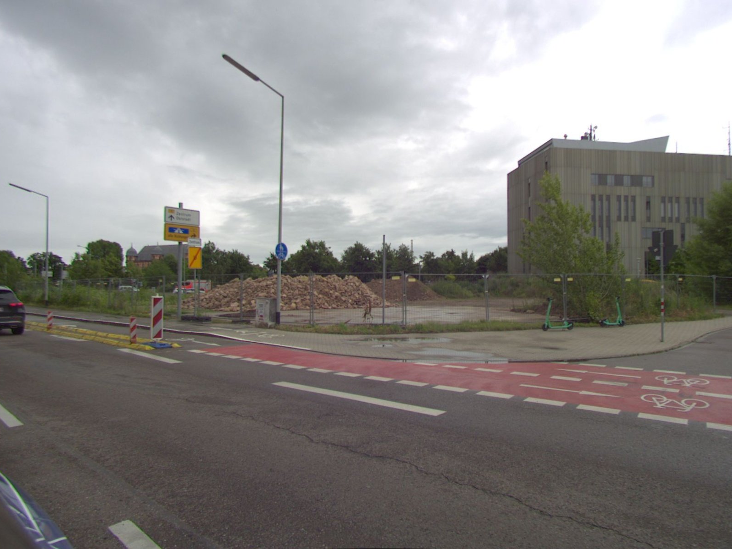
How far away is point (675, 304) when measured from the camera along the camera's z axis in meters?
21.5

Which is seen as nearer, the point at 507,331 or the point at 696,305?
the point at 507,331

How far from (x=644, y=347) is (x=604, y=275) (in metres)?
10.2

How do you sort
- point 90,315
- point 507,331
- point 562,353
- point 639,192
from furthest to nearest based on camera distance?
1. point 639,192
2. point 90,315
3. point 507,331
4. point 562,353

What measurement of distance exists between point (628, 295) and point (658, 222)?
6655cm

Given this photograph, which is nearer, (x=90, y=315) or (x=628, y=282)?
(x=628, y=282)

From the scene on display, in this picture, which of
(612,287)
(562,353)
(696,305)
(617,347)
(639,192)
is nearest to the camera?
(562,353)

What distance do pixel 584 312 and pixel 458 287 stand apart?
34.3 metres

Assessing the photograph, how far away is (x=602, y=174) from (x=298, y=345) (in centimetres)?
7610

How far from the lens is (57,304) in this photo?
35153 millimetres

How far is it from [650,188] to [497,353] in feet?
260

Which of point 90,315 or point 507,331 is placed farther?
point 90,315

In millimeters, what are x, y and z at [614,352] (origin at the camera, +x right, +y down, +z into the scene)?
(6005, 1830, 10807)

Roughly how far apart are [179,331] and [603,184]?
75.2m

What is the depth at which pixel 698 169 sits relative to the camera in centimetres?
7590

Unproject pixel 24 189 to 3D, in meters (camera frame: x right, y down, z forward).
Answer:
(-25.37, -6.15, 34.83)

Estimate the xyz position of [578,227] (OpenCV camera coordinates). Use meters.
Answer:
(9.78, -2.11, 20.67)

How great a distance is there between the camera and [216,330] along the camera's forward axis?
16.0 metres

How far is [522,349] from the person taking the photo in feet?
38.3

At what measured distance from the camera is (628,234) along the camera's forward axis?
74.1m

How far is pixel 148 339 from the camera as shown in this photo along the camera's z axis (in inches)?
540

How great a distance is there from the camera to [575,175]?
241 ft

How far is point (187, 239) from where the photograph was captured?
19586 mm
